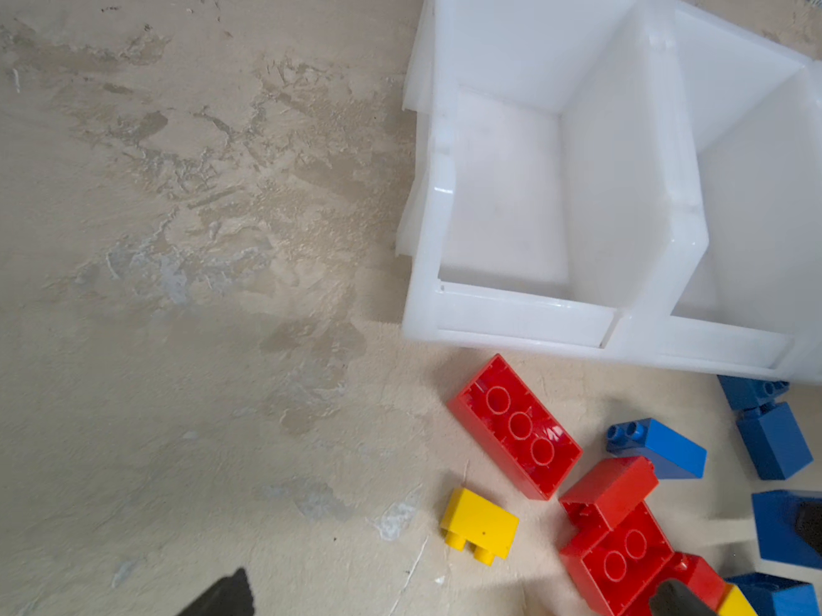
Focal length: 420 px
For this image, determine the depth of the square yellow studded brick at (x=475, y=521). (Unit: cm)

19.7 cm

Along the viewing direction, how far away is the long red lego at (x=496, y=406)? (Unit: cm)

21.3 cm

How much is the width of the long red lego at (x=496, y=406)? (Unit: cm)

3.6 cm

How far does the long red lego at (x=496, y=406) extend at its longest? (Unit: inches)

2.5 in

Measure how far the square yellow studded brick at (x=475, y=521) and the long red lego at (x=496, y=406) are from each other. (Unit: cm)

5.3 cm

